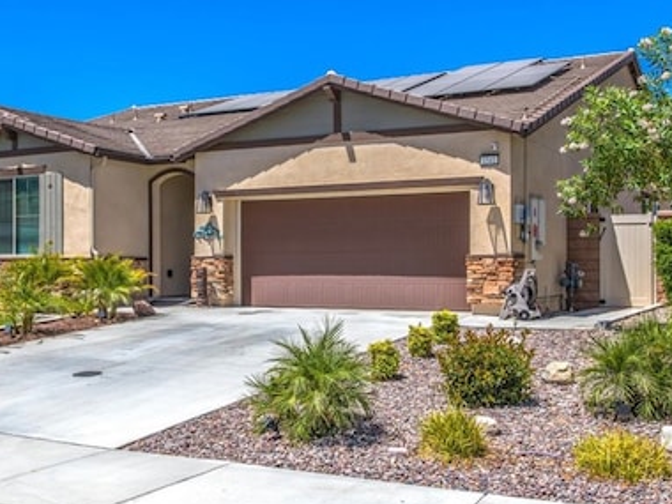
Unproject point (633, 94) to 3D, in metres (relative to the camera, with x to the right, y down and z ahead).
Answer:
(4.13, -2.18, 12.59)

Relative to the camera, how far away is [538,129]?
1680 cm

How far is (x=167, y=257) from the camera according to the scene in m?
21.1

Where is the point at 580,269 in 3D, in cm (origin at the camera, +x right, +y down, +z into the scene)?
(507, 37, 1865)

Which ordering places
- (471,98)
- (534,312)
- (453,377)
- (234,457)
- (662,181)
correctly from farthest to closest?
(471,98), (534,312), (662,181), (453,377), (234,457)

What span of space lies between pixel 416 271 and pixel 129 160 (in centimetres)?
707

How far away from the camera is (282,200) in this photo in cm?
1826

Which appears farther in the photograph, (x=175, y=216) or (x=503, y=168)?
(x=175, y=216)

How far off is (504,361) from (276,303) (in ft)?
32.9

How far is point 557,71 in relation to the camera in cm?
1962

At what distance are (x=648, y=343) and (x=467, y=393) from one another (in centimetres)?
176

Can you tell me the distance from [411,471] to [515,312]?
28.4 ft

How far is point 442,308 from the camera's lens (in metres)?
17.0

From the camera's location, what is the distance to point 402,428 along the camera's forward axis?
8109mm

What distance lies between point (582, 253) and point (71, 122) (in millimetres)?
12494

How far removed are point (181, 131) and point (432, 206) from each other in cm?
815

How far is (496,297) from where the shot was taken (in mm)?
16025

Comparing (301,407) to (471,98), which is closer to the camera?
(301,407)

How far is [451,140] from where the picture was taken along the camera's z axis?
16.5 metres

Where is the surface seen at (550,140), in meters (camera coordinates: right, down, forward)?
(4.24, -2.20, 17.82)

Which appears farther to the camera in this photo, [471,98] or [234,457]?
[471,98]

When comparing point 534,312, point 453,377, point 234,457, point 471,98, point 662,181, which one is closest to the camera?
point 234,457

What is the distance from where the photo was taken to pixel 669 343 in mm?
8757
